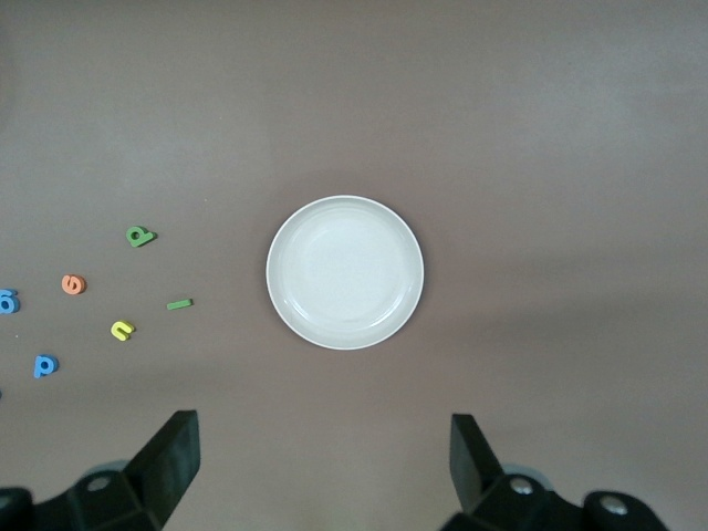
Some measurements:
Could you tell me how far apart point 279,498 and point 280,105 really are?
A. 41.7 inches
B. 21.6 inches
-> B.
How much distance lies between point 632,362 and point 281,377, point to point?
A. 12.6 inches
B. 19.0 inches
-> B.
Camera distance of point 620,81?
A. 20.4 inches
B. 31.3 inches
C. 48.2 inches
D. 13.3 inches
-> A.
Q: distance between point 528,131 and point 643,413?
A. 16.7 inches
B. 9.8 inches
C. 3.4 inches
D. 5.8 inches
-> A.
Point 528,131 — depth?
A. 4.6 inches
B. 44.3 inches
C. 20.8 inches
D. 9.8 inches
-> C.
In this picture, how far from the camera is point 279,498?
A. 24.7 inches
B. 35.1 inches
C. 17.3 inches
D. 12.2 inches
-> A.
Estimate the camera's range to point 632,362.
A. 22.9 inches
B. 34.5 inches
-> A.
